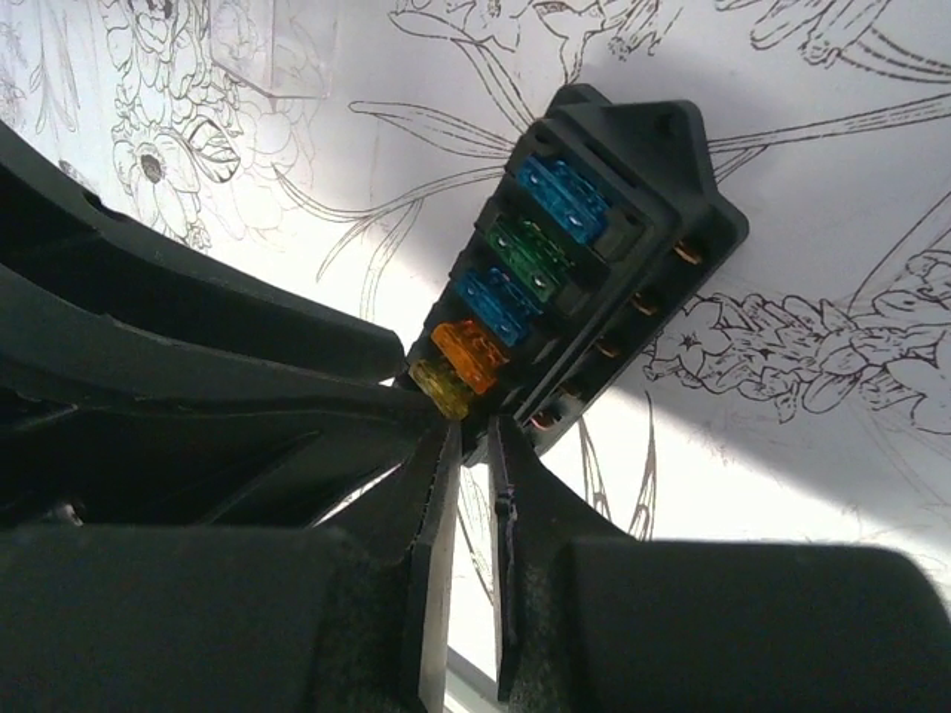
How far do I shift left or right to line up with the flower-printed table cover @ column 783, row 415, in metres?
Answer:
right by 0.073
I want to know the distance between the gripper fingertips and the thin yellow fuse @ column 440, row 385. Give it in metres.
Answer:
0.013
